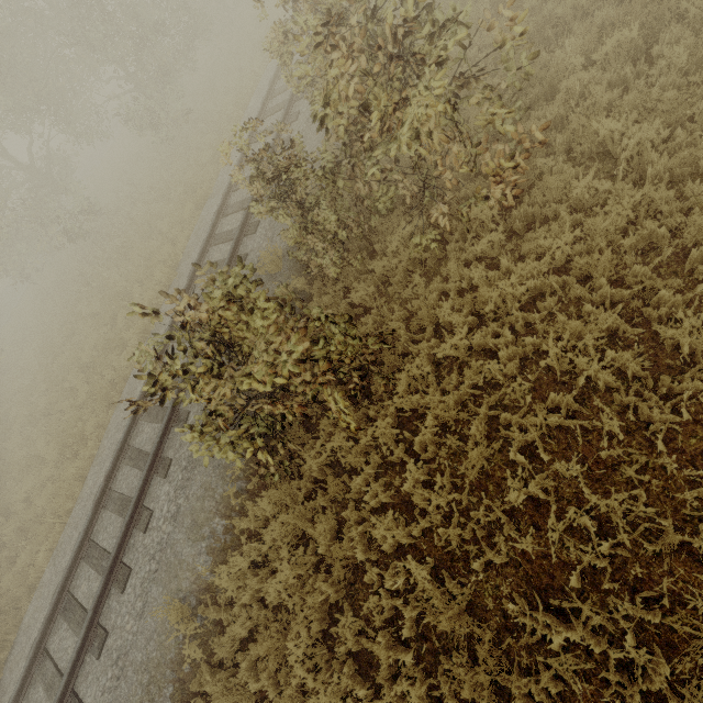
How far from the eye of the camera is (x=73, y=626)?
698 cm

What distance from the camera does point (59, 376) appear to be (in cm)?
1380

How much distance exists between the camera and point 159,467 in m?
7.48

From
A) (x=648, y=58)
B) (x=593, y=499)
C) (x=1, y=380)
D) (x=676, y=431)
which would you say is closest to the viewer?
(x=593, y=499)

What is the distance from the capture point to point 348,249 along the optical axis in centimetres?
813

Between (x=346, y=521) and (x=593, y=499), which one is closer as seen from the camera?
(x=593, y=499)

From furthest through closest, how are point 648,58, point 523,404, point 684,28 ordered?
point 648,58
point 684,28
point 523,404

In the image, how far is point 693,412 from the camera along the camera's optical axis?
3.93m

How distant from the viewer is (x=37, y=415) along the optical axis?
43.9 ft

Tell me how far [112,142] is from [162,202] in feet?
63.3

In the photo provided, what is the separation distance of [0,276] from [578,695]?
26.3 m

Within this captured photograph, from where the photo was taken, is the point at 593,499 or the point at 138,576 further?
the point at 138,576

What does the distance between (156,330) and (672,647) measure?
12.0 m

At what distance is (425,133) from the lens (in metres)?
4.60

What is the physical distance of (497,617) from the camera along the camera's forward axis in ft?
13.6

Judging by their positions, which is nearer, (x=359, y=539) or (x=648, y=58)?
(x=359, y=539)

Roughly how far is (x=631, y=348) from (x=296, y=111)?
1100 centimetres

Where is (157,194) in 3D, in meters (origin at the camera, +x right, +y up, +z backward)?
(-9.01, 7.28, -16.34)

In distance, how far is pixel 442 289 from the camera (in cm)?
627

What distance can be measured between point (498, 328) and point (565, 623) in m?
3.53

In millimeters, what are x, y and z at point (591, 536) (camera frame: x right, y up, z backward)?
(2717, -2095, -3979)

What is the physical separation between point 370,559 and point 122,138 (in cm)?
3112

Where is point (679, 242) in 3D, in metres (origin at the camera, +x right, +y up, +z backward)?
(4.11, 1.37, -4.41)
